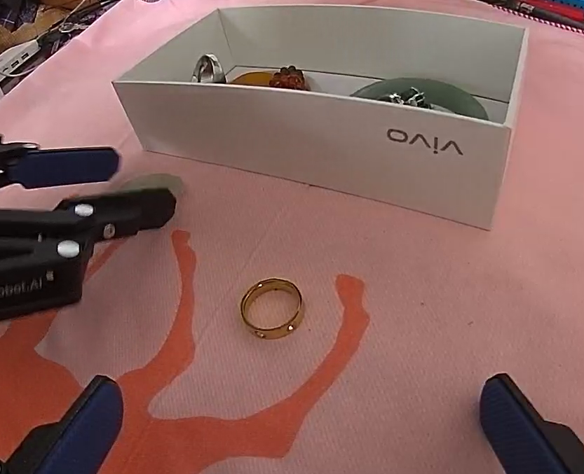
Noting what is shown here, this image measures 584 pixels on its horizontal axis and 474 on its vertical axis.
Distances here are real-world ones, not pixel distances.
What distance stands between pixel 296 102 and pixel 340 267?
6.1 cm

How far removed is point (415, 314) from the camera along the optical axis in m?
0.133

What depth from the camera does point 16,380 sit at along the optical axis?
14.5 cm

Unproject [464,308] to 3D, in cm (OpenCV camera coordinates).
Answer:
(5.6, 2.3, 13.0)

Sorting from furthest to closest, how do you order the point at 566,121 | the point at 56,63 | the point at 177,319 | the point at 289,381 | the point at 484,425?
the point at 56,63, the point at 566,121, the point at 177,319, the point at 289,381, the point at 484,425

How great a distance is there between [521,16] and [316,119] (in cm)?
20.3

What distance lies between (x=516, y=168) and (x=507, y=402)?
112mm

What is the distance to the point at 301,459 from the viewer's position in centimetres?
10.9

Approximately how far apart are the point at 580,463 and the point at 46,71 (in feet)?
1.525

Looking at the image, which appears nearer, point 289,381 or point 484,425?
point 484,425

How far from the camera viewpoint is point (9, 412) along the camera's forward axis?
135mm

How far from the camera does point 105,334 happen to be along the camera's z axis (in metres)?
0.152

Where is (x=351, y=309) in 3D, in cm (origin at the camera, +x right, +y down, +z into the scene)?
(2.0, 2.4, 13.9)

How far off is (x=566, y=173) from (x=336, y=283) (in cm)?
11.3

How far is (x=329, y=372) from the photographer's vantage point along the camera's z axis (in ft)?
0.413

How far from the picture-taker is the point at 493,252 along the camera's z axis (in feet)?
0.464

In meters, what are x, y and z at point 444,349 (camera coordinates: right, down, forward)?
(0.047, 0.034, 0.123)

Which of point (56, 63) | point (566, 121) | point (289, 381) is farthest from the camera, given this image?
point (56, 63)

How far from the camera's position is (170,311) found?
0.503 feet

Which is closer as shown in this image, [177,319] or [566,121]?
[177,319]

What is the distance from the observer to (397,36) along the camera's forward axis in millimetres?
203

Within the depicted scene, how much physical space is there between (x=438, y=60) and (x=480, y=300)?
0.437ft

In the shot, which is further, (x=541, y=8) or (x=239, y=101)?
(x=541, y=8)
